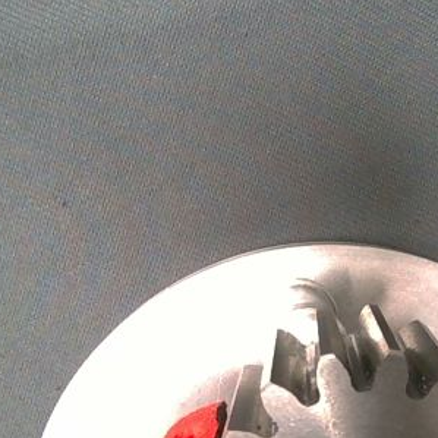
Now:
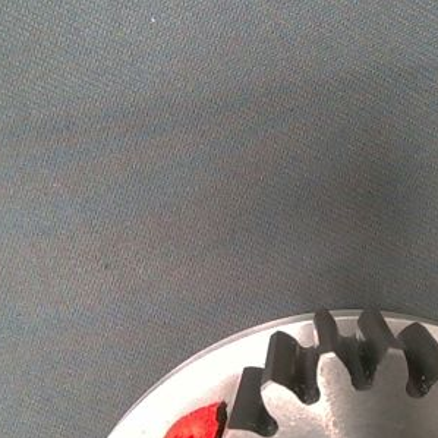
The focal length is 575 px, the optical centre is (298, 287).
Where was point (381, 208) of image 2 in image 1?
[343, 135]
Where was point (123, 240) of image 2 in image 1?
[80, 176]
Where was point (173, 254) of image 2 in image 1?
[131, 188]
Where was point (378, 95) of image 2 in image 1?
[335, 17]
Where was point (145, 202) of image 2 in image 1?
[100, 136]
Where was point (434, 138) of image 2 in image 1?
[394, 60]
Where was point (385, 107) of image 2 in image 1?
[343, 29]
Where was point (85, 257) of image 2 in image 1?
[42, 194]
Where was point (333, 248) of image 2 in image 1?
[295, 177]
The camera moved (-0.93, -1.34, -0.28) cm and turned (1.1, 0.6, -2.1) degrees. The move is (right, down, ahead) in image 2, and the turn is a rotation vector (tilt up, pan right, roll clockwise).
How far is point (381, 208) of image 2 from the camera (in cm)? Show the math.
Match in image 1: (343, 135)
Lens distortion: small
Without the rotation = (343, 135) rotated by (-1.1, -0.6, 2.1) degrees = (342, 148)
Shift in y = 148 - 208 = -60 px
Pixels from centre = 148 - 287 = -139 px
Depth = (focal length * move down - pixels from centre * move ahead) / shift = (575 * (-1.34) - (-139) * (-0.28)) / (-60) = (-770.5 - 38.92) / (-60) = -809.42 / (-60) = 13.5 cm
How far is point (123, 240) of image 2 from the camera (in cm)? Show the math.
Match in image 1: (80, 176)
Lens distortion: small
Without the rotation = (80, 176) rotated by (-1.1, -0.6, 2.1) degrees = (78, 179)
Shift in y = 179 - 240 = -61 px
Pixels from centre = 179 - 287 = -108 px
Depth = (focal length * move down - pixels from centre * move ahead) / shift = (575 * (-1.34) - (-108) * (-0.28)) / (-61) = (-770.5 - 30.24) / (-61) = -800.74 / (-61) = 13.1 cm
